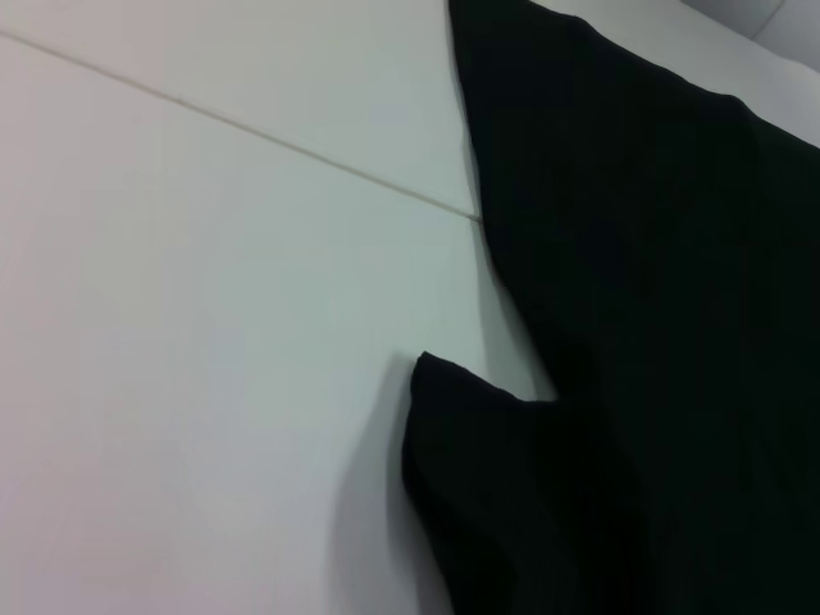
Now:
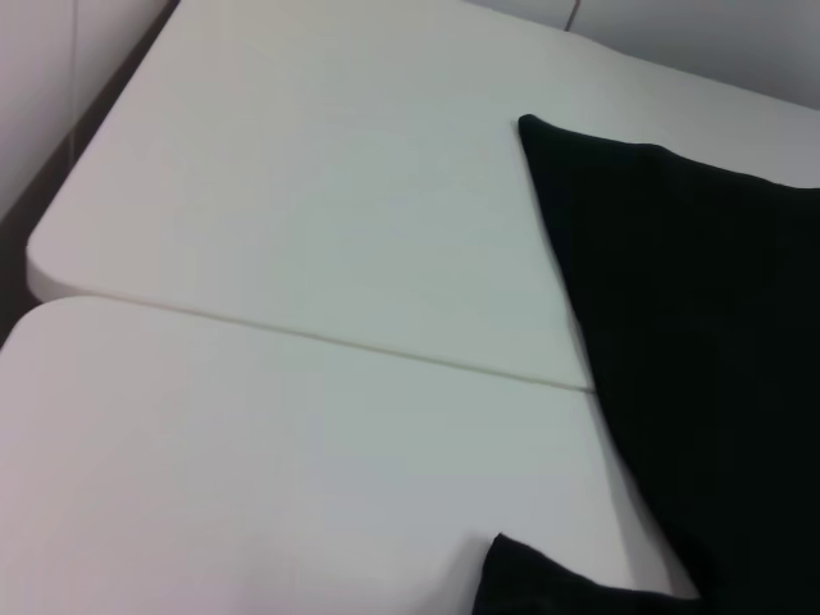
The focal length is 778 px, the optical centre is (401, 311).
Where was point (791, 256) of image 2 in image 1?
[692, 146]
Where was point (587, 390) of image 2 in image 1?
[473, 217]
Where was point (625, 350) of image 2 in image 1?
[518, 189]
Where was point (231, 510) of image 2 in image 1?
[53, 243]
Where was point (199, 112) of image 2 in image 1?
out of view
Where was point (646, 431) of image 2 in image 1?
[526, 262]
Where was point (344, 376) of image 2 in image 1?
[211, 147]
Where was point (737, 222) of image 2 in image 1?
[647, 105]
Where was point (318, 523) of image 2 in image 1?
[157, 275]
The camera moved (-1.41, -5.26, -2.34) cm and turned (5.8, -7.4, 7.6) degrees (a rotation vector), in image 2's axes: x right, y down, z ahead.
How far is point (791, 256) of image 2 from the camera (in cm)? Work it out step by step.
Same point in image 1: (692, 146)
Lens distortion: small
With the camera's turn undone = (692, 146) rotated by (-5.8, 7.4, -7.6) degrees = (785, 175)
Shift in y = 175 - 256 = -81 px
Pixels from centre = 175 - 311 = -136 px
Depth = (focal length * move down - pixels from centre * move ahead) / shift = (778 * (-5.26) - (-136) * (-2.34)) / (-81) = (-4092.28 - 318.24) / (-81) = -4410.52 / (-81) = 54.5 cm
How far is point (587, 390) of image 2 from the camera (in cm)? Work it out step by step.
Same point in image 1: (473, 217)
Lens distortion: small
With the camera's turn undone = (473, 217) rotated by (-5.8, 7.4, -7.6) degrees = (567, 280)
Shift in y = 280 - 390 = -110 px
Pixels from centre = 280 - 311 = -31 px
Depth = (focal length * move down - pixels from centre * move ahead) / shift = (778 * (-5.26) - (-31) * (-2.34)) / (-110) = (-4092.28 - 72.54) / (-110) = -4164.82 / (-110) = 37.9 cm
